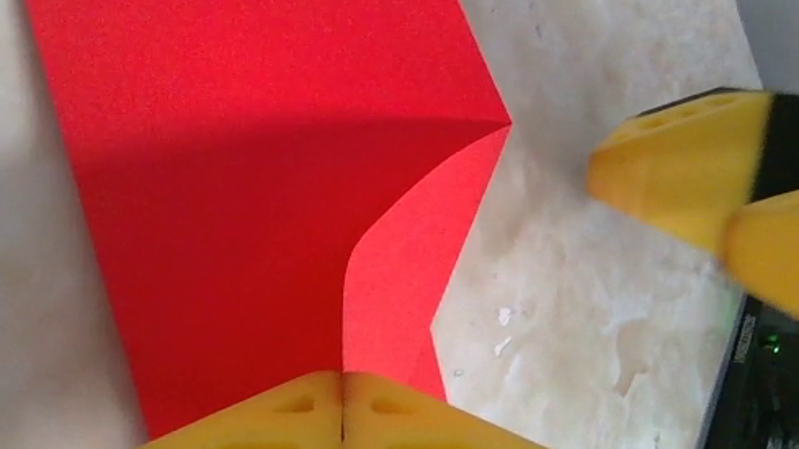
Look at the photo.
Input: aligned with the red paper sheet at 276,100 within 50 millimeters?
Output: Yes
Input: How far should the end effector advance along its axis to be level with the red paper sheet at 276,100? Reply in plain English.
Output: 78 millimeters in the pointing direction.
